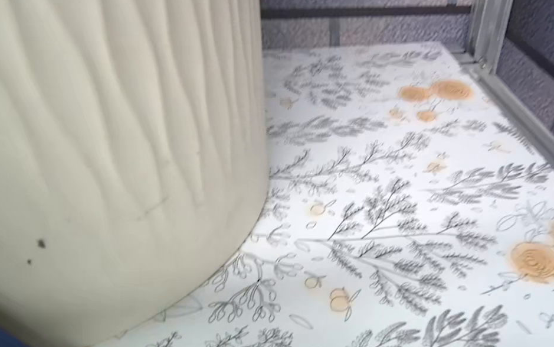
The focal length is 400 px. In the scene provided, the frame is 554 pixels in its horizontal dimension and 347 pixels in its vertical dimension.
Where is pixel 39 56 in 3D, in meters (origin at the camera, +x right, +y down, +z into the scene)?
(-0.065, -0.030, 0.134)

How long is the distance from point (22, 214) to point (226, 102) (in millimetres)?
84

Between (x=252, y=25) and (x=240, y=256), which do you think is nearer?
(x=252, y=25)

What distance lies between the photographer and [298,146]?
1.046ft

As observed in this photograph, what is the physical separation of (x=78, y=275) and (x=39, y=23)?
0.307 feet

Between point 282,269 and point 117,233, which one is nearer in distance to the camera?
point 117,233

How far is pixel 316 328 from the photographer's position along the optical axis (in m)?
0.199

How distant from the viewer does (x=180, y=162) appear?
0.181 metres

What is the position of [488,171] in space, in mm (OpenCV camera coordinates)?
(161, -1, 273)

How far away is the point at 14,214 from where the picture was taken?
15.6cm

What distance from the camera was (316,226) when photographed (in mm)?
252

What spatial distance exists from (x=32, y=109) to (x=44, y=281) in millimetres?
69

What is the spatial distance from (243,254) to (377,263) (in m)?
0.079

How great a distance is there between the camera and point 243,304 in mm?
215

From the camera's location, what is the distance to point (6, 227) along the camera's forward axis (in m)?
0.158

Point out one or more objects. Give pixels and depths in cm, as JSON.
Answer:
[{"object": "bin", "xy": [14, 48], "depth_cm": 13.0}]

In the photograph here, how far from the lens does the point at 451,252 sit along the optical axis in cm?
22.3

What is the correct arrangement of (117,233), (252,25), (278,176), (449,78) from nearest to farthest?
(117,233)
(252,25)
(278,176)
(449,78)
